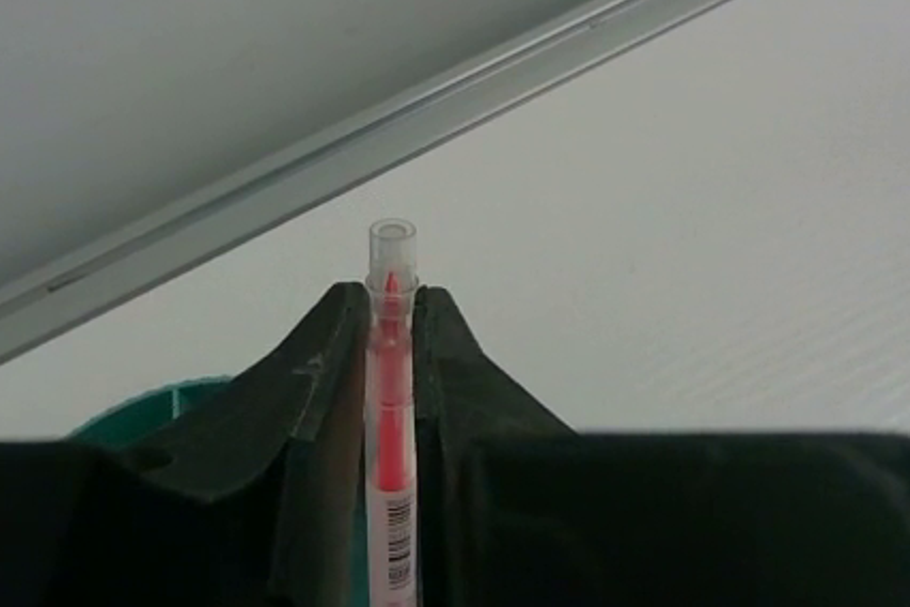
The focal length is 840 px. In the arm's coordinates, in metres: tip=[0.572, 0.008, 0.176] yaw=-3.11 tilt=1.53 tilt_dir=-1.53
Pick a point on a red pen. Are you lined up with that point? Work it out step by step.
Red pen: at (394, 490)
Going straight down, the gripper lands at: (387, 305)
Gap right in the picture ≈ -0.005 m
Gap up in the picture ≈ -0.025 m
Picture right, in the arm's axes = (cos(yaw), sin(yaw)) = (cos(-3.11), sin(-3.11)) = (-1.000, -0.032)
Picture up, in the arm's axes = (-sin(yaw), cos(yaw)) = (0.032, -1.000)
Move = gap right × picture right + gap up × picture up = -0.005 × (-1.000, -0.032) + (-0.025) × (0.032, -1.000) = (0.004, 0.025) m
Target = tip + move = (0.572, 0.008) + (0.004, 0.025) = (0.576, 0.033) m
Distance to move = √(0.004² + 0.025²) = 0.025 m
Lined up (within 0.02 m)? 0.025 ≥ 0.02, so no
